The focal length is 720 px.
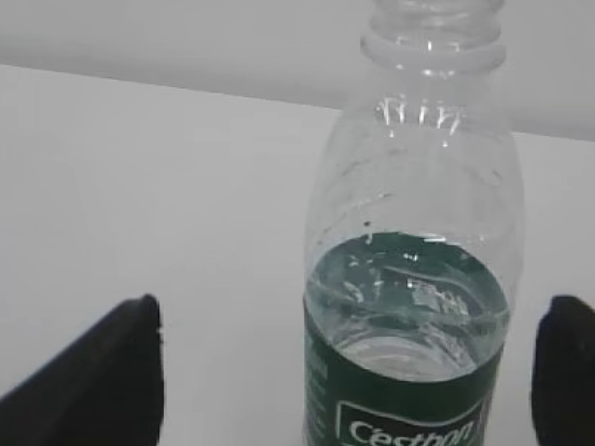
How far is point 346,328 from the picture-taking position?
0.184 metres

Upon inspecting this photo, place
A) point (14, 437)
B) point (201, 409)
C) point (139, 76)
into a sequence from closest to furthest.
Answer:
point (14, 437) < point (201, 409) < point (139, 76)

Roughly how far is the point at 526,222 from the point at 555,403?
0.272m

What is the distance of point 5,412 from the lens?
86 mm

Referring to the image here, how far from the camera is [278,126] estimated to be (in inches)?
17.71

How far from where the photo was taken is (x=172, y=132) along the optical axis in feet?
1.464

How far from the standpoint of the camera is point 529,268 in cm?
33.6

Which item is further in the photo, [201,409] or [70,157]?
[70,157]

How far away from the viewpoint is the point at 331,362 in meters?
0.193

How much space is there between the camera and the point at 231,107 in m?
0.470

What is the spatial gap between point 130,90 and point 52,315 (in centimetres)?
21.2

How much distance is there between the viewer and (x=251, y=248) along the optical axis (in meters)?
0.353

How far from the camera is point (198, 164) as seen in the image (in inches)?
16.33

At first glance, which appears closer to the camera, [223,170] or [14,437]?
[14,437]

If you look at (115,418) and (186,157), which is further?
(186,157)

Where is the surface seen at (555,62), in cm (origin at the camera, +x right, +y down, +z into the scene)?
(15.5, -9.6, 42.1)

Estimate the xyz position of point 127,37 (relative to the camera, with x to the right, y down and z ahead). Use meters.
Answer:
(-0.115, -0.126, 0.495)

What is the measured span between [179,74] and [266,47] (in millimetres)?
71

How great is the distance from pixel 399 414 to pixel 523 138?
0.288 metres

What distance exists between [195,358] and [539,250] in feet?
0.557

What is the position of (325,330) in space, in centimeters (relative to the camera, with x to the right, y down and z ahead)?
(0.7, 2.8, 19.0)

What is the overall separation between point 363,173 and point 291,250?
0.182m

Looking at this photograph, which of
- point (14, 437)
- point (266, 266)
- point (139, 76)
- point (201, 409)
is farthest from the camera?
point (139, 76)
